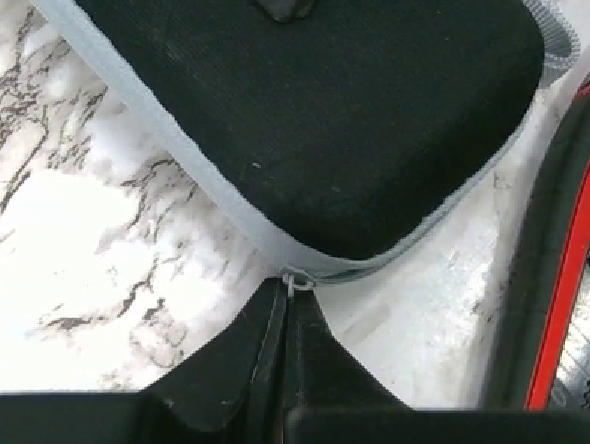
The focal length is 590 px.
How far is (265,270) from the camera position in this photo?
0.154 m

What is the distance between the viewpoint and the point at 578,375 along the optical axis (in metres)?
0.143

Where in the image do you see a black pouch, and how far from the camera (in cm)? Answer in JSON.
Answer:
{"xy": [277, 117], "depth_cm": 10.8}

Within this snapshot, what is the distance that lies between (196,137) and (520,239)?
9.7 cm

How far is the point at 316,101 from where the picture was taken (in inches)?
4.27

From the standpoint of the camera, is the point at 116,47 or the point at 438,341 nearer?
the point at 116,47

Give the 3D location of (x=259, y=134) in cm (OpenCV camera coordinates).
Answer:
(-0.6, -1.6, 10.8)

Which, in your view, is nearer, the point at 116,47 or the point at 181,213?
the point at 116,47

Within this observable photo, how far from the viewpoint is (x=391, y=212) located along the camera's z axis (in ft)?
0.363

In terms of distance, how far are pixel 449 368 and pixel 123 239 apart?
0.092m

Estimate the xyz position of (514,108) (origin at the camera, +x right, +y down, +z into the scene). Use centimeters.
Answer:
(4.3, -2.2, 11.5)

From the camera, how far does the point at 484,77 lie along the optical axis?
4.39 inches

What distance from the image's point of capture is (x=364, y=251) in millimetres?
114

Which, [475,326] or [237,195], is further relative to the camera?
[475,326]

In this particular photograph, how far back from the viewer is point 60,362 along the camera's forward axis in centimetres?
14.7

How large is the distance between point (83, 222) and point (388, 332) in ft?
0.277

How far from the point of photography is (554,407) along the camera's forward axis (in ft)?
0.467

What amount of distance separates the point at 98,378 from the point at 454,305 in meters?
0.094
